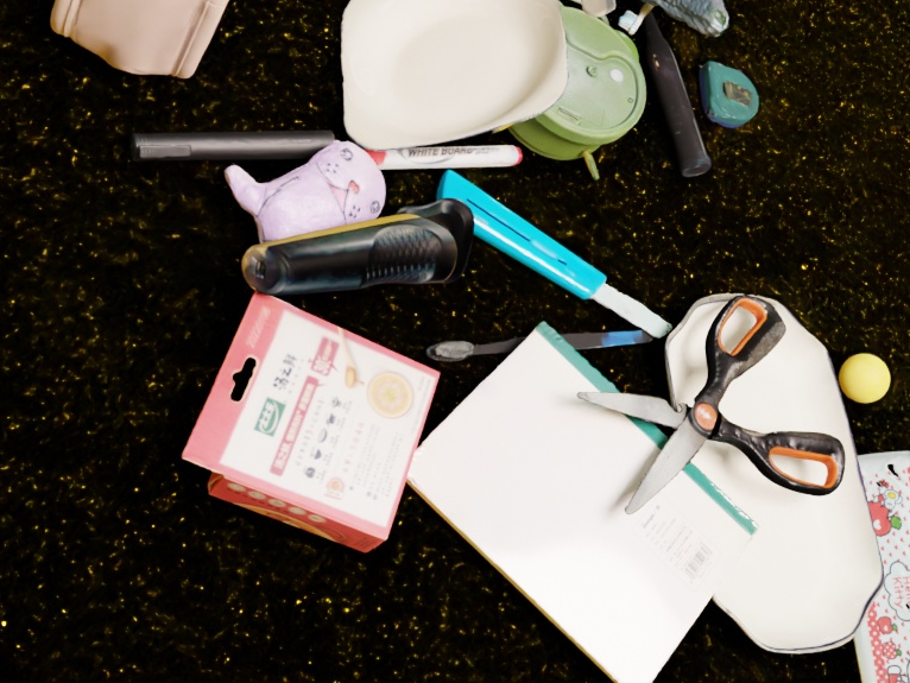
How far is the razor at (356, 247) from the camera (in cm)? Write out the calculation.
Opposite edges: (245, 280), (472, 225)
Physical size parallel to the image plane ≈ 14.9 cm
Apparent size = sqrt((472 - 245)^2 + (280 - 225)^2) = 234 px
Focal length ≈ 1090 px
Depth = focal length * physical size / apparent size = 1090 * 14.9 / 234 = 69.4 cm
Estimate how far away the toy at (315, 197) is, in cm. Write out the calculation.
Opposite edges: (240, 205), (382, 172)
Physical size parallel to the image plane ≈ 9.6 cm
Apparent size = sqrt((382 - 240)^2 + (205 - 172)^2) = 146 px
Depth = focal length * physical size / apparent size = 1090 * 9.6 / 146 = 71.7 cm
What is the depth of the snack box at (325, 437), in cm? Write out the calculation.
Opposite edges: (213, 385), (408, 471)
Physical size parallel to the image plane ≈ 12.8 cm
Apparent size = sqrt((408 - 213)^2 + (471 - 385)^2) = 213 px
Depth = focal length * physical size / apparent size = 1090 * 12.8 / 213 = 65.5 cm
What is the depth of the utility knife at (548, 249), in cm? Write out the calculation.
Opposite edges: (438, 184), (658, 337)
Physical size parallel to the image plane ≈ 19.8 cm
Apparent size = sqrt((658 - 438)^2 + (337 - 184)^2) = 268 px
Depth = focal length * physical size / apparent size = 1090 * 19.8 / 268 = 80.5 cm
